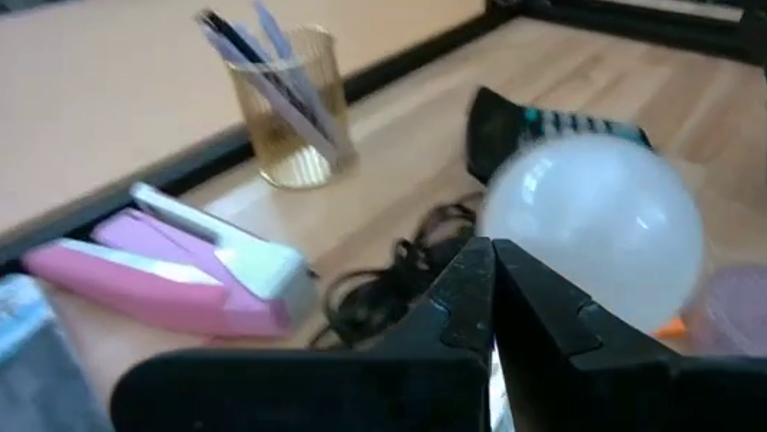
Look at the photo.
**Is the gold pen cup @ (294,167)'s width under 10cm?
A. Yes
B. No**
A

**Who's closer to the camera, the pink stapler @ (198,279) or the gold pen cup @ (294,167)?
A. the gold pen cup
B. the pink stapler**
B

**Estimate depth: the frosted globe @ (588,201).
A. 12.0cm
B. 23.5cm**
A

